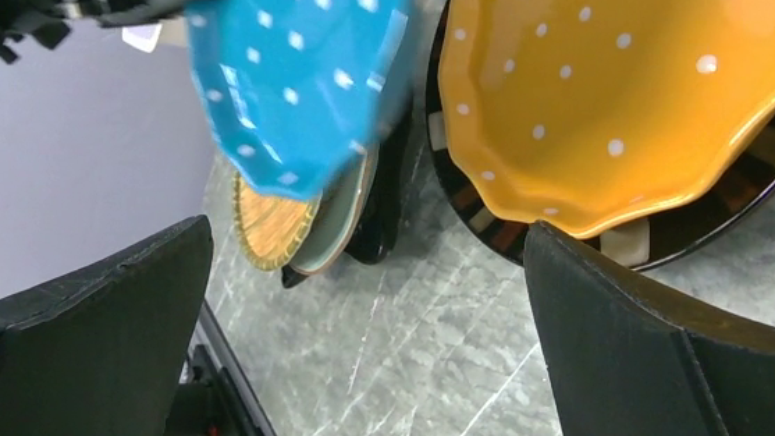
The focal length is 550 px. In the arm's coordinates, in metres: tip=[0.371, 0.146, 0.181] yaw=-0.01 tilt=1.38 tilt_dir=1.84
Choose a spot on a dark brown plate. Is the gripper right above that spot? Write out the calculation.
Dark brown plate: pixel (646, 243)
Spot straight below the gripper: (688, 281)
Offset right in the picture ≈ 0.002 m
Offset up in the picture ≈ 0.013 m
Picture right, in the arm's axes = (cos(yaw), sin(yaw)) = (cos(-0.01), sin(-0.01)) = (1.000, -0.010)
Picture up, in the arm's axes = (-sin(yaw), cos(yaw)) = (0.010, 1.000)
Move = offset right · picture right + offset up · picture up = 0.002 · (1.000, -0.010) + 0.013 · (0.010, 1.000) = (0.002, 0.013) m
Goal = tip + move = (0.371, 0.146) + (0.002, 0.013) = (0.373, 0.159) m
Length of the move = √(0.002² + 0.013²) = 0.013 m
Lined up (within 0.02 m)? 0.013 < 0.02, so yes
